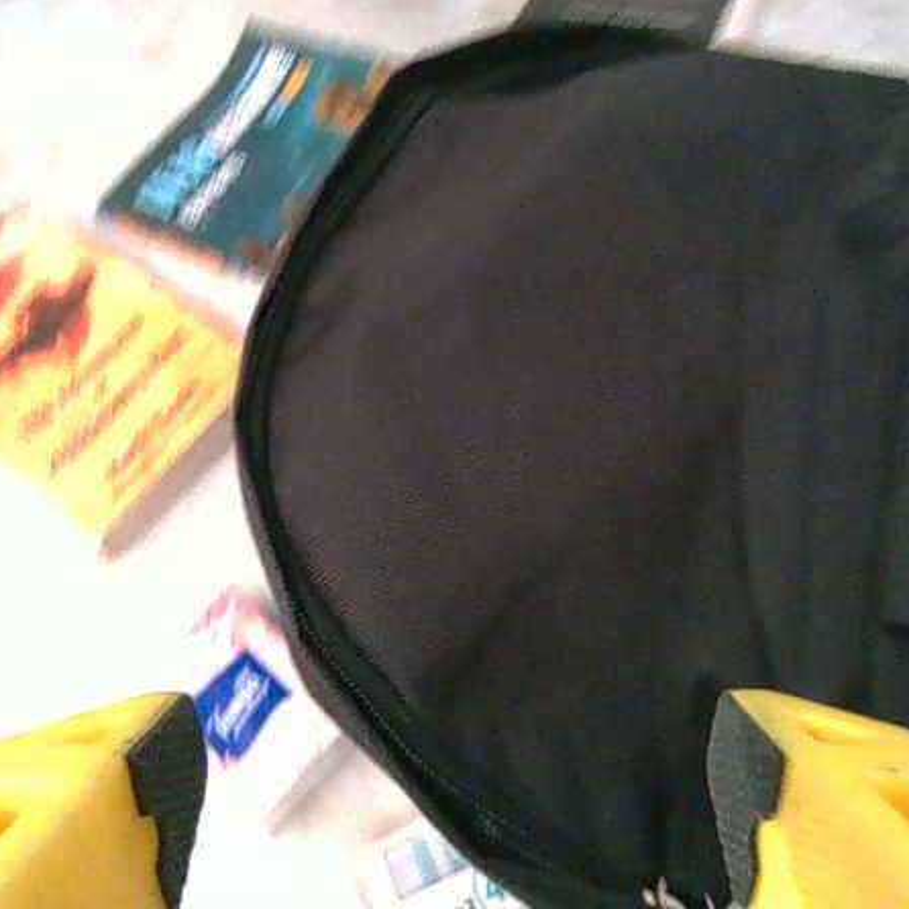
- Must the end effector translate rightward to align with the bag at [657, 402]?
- yes
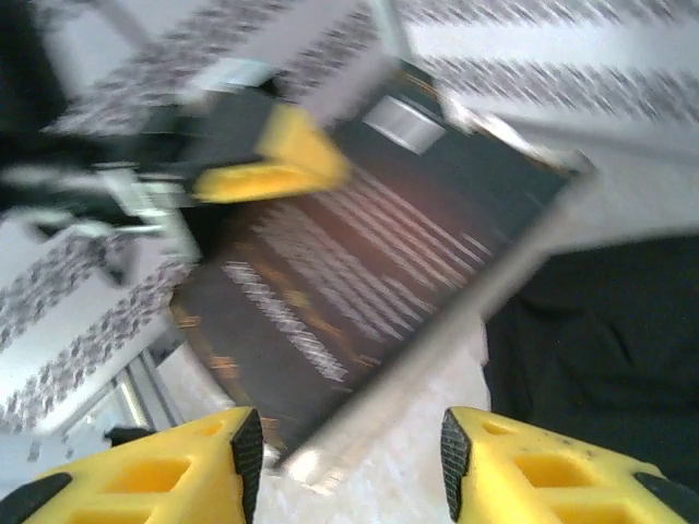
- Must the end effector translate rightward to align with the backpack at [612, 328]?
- yes
